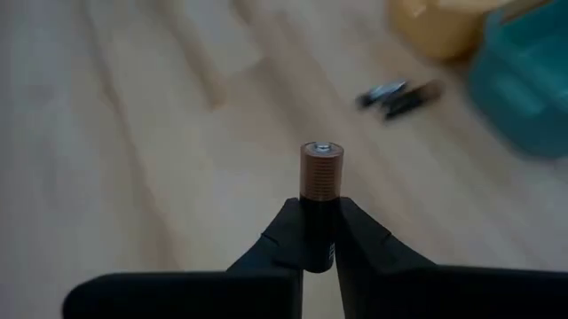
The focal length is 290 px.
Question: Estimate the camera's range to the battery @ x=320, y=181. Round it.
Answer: 9 centimetres

